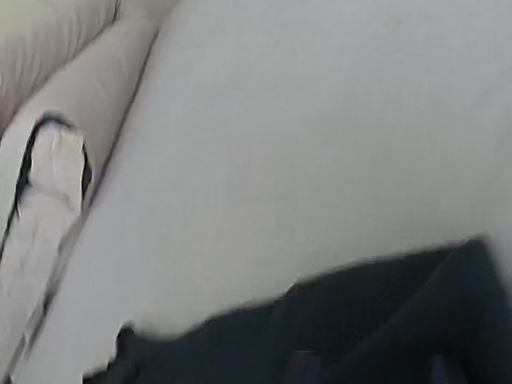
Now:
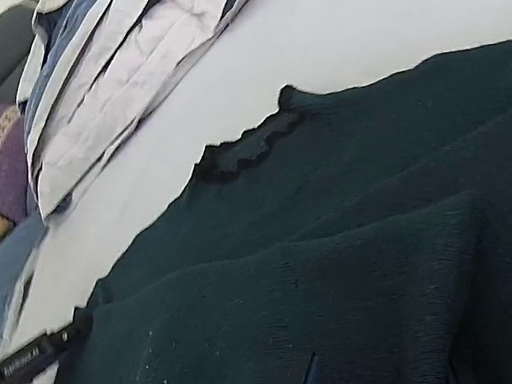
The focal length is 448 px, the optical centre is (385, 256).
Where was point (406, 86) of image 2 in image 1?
[194, 334]
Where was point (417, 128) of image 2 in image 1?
out of view
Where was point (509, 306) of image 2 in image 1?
out of view
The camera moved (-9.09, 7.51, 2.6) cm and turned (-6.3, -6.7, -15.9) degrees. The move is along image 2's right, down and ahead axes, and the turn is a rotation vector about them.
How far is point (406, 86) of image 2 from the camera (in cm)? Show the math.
Same point in image 1: (194, 334)
Lens distortion: too large to triangulate
Estimated depth ≈ 21.1 cm
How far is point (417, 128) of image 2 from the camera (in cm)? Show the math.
Same point in image 1: out of view, so can't triangulate
Estimated depth ≈ 19.2 cm
